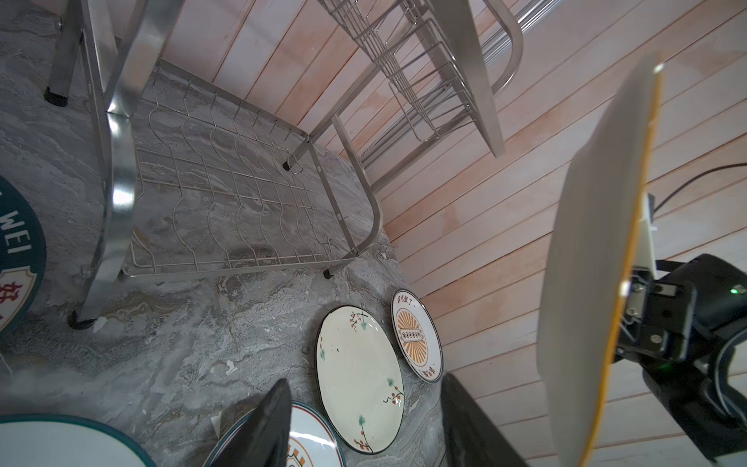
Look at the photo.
The gripper's remaining advance to be level with the dish rack at [208, 211] is 10.2in.
I need to move sideways to line up with the dish rack at [208, 211], and the move is 8.2in left.
